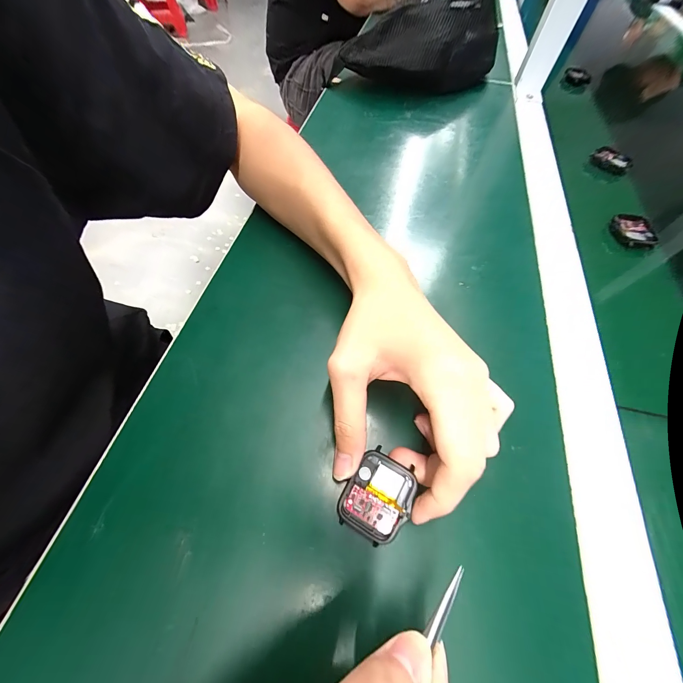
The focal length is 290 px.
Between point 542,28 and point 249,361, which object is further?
point 542,28

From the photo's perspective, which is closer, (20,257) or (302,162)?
(20,257)

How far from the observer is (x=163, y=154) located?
22.5 centimetres

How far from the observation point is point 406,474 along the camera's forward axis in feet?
0.582

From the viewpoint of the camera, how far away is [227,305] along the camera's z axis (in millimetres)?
251

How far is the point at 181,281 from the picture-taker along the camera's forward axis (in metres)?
1.199

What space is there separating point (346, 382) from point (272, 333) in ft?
0.308

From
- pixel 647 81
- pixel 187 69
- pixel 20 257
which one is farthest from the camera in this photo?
pixel 647 81

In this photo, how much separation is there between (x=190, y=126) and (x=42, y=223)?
0.443ft

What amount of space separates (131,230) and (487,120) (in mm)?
1436

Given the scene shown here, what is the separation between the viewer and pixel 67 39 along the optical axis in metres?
0.165

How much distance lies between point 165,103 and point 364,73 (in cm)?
37.0

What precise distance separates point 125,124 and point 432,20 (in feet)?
1.379

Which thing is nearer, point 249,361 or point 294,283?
point 249,361

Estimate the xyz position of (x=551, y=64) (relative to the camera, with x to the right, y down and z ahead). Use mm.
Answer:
(317, -418, 443)

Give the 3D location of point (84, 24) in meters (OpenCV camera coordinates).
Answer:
(-0.149, -0.184, 0.170)

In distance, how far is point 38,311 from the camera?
0.662ft

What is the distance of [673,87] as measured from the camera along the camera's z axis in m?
1.306

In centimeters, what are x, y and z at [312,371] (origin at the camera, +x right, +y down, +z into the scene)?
(-2.1, 2.2, 21.7)

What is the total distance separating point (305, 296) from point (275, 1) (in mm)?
1080

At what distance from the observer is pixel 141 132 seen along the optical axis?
21.0cm

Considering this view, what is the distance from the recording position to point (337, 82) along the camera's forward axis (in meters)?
0.502

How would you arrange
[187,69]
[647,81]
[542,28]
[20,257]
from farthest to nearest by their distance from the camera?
[647,81] → [542,28] → [187,69] → [20,257]
